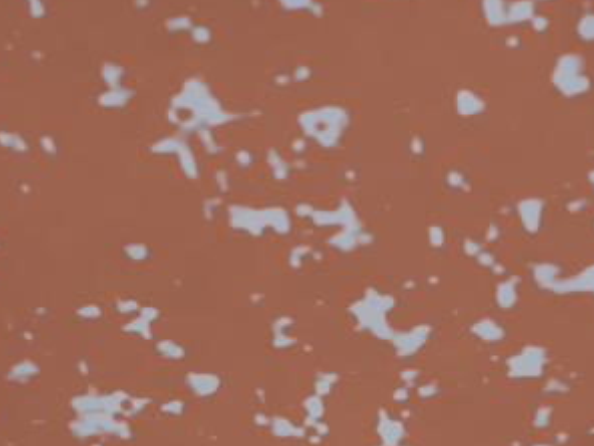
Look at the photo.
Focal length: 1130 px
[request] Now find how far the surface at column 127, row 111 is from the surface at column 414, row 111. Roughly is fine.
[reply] 31 millimetres.
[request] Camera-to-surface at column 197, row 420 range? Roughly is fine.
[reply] 147 millimetres.
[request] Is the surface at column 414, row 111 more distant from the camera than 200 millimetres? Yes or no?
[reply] No.
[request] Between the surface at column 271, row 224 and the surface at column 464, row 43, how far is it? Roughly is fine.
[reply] 31 millimetres.
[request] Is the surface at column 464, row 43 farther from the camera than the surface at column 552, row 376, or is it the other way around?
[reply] The surface at column 552, row 376.
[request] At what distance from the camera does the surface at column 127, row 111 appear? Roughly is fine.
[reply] 124 millimetres.
